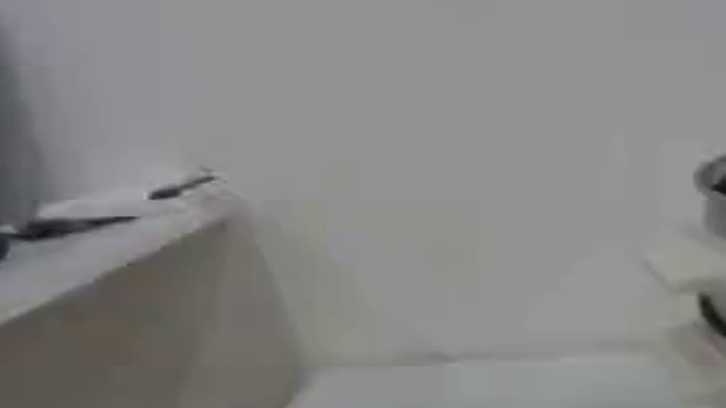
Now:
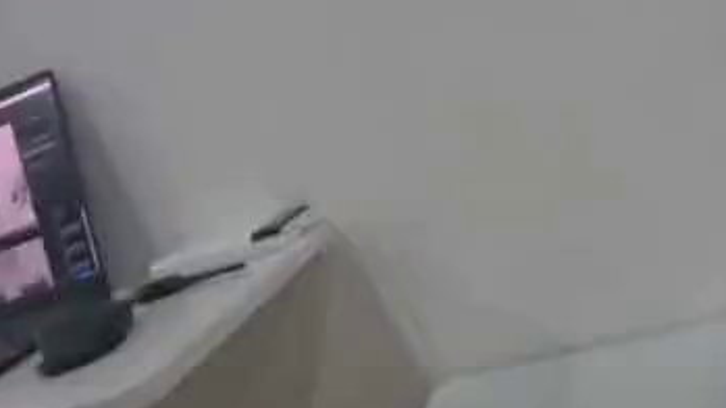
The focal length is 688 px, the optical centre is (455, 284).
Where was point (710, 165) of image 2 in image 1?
[595, 203]
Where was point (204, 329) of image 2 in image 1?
[76, 266]
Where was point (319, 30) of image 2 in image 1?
[252, 10]
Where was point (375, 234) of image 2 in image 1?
[275, 215]
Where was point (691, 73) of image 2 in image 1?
[590, 116]
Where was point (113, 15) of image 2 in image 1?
out of view
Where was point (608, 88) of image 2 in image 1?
[514, 116]
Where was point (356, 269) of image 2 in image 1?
[252, 247]
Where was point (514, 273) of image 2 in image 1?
[403, 275]
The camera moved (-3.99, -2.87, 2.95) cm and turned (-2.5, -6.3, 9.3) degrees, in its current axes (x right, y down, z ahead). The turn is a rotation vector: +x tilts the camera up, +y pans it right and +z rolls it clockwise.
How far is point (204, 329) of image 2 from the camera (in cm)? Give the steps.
Same point in image 1: (76, 266)
Lens distortion: small
Corrected for the turn = (76, 266) rotated by (2.5, 6.3, -9.3) degrees = (169, 290)
Shift in y = 290 − 329 = -39 px
Pixels from centre = 290 − 284 = 6 px
Depth = (focal length × move down − pixels from centre × move ahead) ÷ shift = (688 × (-2.87) − 6 × 2.95) ÷ (-39) = (-1974.56 − 17.7) ÷ (-39) = -1992.26 ÷ (-39) = 51.1 cm
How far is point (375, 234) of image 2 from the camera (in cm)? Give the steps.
Same point in image 1: (275, 215)
Lens distortion: small
Corrected for the turn = (275, 215) rotated by (2.5, 6.3, -9.3) degrees = (342, 210)
Shift in x = 342 − 375 = -33 px
Pixels from centre = 342 − 455 = -113 px
Depth = (focal length × move right − pixels from centre × move ahead) ÷ shift = (688 × (-3.99) − (-113) × 2.95) ÷ (-33) = (-2745.12 − (-333.35)) ÷ (-33) = -2411.77 ÷ (-33) = 73.1 cm
